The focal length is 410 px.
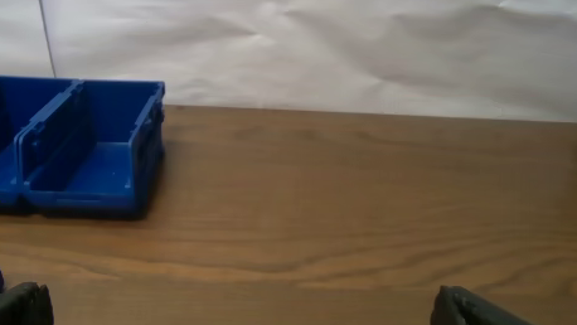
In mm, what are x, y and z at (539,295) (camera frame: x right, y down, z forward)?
(199, 106, 350)

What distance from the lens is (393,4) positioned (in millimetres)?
544

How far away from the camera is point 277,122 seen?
1.927 ft

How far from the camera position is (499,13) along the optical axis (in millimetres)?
566

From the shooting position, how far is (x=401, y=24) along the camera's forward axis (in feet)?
1.836

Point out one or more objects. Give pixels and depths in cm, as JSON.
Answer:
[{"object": "tray", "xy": [97, 170], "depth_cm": 43.1}, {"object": "white backdrop", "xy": [349, 19], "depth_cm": 54.6}]

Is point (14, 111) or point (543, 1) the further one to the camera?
point (543, 1)

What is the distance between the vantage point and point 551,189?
499mm

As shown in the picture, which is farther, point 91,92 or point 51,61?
point 51,61

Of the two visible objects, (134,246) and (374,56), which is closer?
(134,246)

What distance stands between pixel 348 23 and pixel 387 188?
0.227m

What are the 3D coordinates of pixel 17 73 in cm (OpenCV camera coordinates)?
(-38.4, -12.6, 54.4)

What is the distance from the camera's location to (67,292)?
0.965 ft

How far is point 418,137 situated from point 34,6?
0.540 meters

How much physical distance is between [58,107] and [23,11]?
231 millimetres

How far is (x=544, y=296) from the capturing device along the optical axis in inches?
13.76

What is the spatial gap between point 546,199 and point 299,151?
0.275 m

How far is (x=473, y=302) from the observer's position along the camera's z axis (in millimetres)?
88
